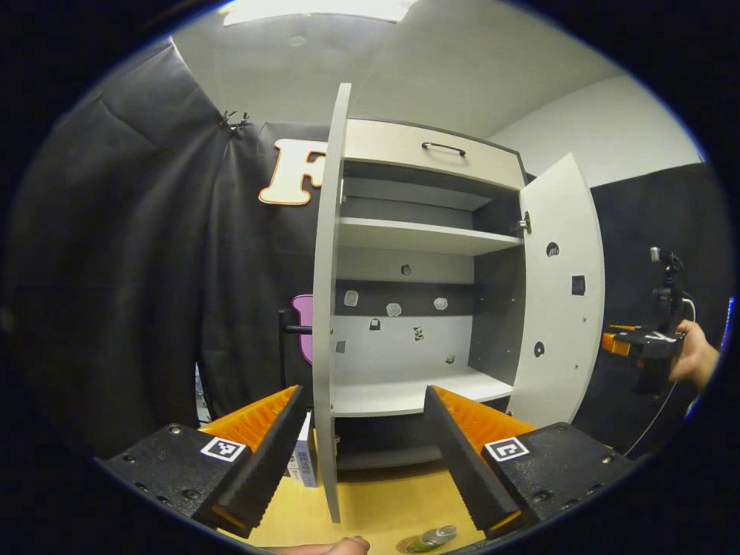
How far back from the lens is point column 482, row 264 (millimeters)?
712 mm.
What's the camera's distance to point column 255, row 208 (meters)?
0.722 m.
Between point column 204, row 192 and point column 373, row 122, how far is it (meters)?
0.557 m.
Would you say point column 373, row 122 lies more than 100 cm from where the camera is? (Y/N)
N.
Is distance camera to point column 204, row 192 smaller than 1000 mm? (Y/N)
Y.
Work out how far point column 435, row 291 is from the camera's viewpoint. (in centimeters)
72.4 cm.
